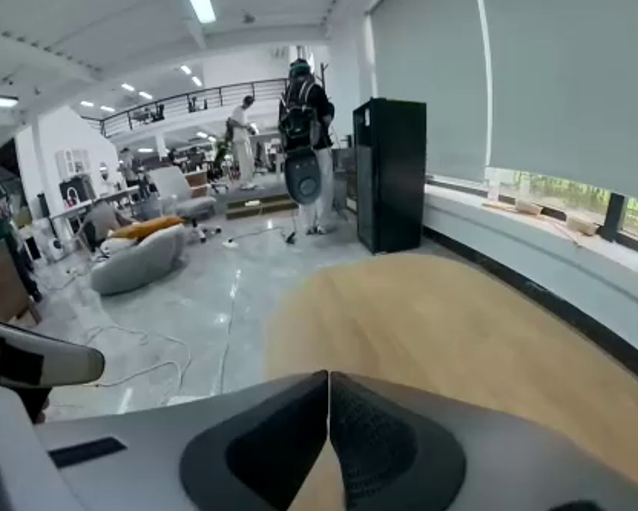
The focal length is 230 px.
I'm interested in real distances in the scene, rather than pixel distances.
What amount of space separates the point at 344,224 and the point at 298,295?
2.02 meters

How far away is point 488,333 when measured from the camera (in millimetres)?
304

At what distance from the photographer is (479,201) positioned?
4.407 feet

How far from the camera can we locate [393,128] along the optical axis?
4.272ft

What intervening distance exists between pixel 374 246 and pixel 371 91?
7.250ft

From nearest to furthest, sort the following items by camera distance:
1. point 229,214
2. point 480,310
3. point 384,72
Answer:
point 480,310 → point 384,72 → point 229,214

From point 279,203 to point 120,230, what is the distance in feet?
7.55

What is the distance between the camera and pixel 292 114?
1691 mm

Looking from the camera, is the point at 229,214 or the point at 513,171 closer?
the point at 513,171

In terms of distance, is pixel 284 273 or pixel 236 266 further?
pixel 236 266

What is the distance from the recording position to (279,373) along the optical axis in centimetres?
30.1

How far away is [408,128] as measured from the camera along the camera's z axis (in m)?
1.31

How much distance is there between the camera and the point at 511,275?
1.07 metres

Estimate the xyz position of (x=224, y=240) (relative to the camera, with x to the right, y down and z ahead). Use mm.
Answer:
(-1008, -167, 2393)

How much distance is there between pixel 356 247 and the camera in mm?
1832

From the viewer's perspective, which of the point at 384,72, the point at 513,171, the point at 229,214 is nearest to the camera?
the point at 513,171

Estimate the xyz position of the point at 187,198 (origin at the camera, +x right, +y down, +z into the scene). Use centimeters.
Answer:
(-154.8, -67.3, 252.1)

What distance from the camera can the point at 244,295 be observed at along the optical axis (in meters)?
1.35

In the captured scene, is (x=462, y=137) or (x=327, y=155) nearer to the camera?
(x=462, y=137)

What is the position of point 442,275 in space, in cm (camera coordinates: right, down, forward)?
(28.0, 4.4, 48.2)

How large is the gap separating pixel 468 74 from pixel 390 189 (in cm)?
104.1

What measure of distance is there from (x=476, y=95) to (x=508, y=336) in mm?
1707

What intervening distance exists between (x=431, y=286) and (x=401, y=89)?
8.052ft
